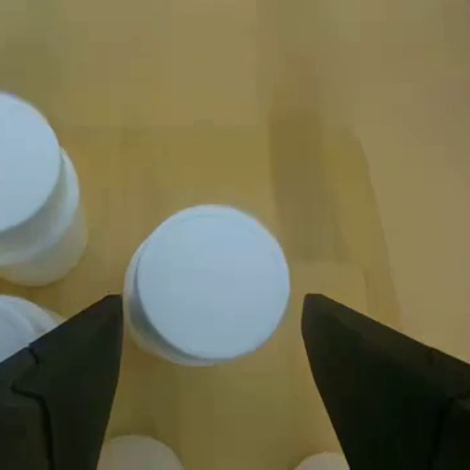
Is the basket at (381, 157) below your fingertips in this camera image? no
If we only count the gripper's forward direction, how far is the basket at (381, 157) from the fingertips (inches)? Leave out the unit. 4.0
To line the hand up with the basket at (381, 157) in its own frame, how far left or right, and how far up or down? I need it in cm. right: 8.6, up: 2.1
